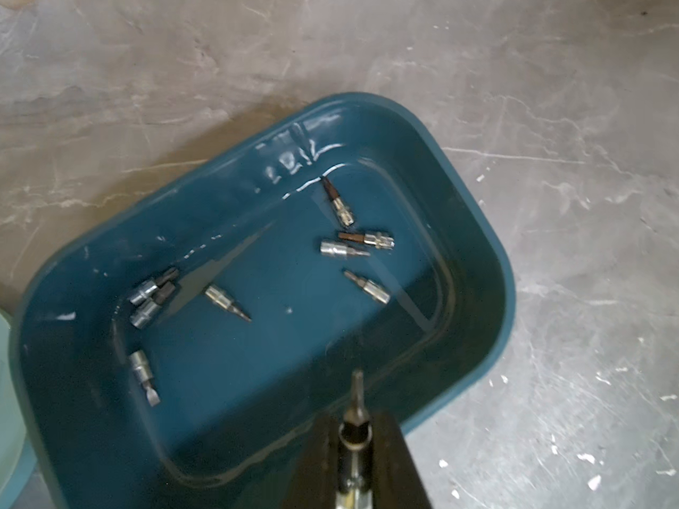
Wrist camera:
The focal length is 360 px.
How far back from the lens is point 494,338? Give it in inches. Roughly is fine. Depth: 7 inches.
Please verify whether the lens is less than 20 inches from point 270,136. Yes
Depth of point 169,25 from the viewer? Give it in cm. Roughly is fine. Point 169,25 sits about 29 centimeters away.
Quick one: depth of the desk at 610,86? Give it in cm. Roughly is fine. Somewhere near 27 centimeters.
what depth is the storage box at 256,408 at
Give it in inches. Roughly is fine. Its depth is about 10 inches.
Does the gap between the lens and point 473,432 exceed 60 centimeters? No
